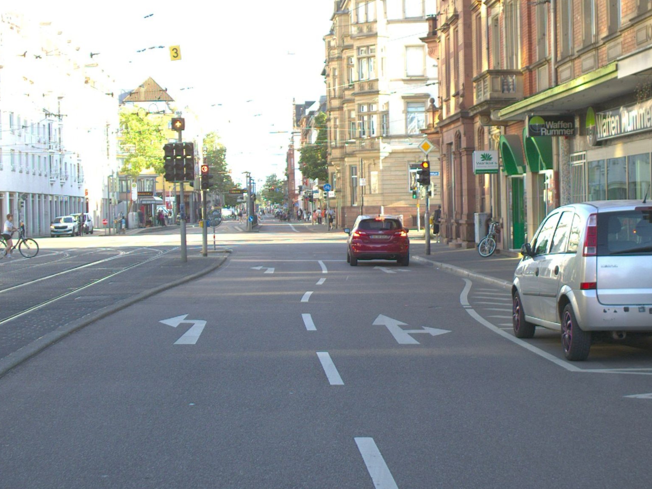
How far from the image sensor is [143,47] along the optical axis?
36828 mm

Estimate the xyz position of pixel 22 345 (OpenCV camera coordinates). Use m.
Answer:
(-3.26, 1.08, 15.57)

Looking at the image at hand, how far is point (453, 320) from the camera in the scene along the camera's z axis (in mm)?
19994

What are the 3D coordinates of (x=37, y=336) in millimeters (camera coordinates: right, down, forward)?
(-3318, 1049, 16708)

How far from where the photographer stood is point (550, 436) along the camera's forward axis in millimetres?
9904

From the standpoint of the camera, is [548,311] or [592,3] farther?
[592,3]

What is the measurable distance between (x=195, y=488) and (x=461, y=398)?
14.0ft

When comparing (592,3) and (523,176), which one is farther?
(523,176)

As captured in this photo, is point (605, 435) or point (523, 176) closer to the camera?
point (605, 435)

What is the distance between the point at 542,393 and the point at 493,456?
3197 mm

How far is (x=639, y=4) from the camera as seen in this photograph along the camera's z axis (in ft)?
94.6

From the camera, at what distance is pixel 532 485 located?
8.16 m

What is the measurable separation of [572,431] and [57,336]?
7974 millimetres

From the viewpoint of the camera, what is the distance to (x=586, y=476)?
847 centimetres

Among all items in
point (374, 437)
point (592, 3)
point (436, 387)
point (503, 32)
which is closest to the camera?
point (374, 437)

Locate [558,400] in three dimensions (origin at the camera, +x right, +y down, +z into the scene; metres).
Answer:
(1.89, 1.26, 11.81)

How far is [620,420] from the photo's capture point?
10730 millimetres

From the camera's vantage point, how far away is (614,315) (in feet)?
46.9

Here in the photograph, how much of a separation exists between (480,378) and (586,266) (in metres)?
2.19

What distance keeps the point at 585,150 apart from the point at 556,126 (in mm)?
1049

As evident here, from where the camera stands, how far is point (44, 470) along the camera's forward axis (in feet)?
27.7

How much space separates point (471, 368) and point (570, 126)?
20175mm

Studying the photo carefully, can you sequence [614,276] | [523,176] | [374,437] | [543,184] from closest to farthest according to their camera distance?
[374,437] → [614,276] → [543,184] → [523,176]
